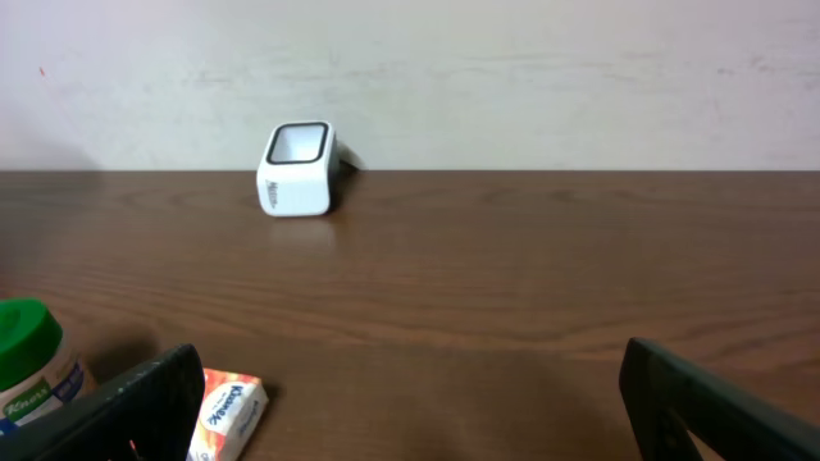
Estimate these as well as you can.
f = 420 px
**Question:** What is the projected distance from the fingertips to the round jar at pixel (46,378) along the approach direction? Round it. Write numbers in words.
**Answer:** Eleven centimetres.

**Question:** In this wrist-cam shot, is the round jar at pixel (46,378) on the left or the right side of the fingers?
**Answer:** Left.

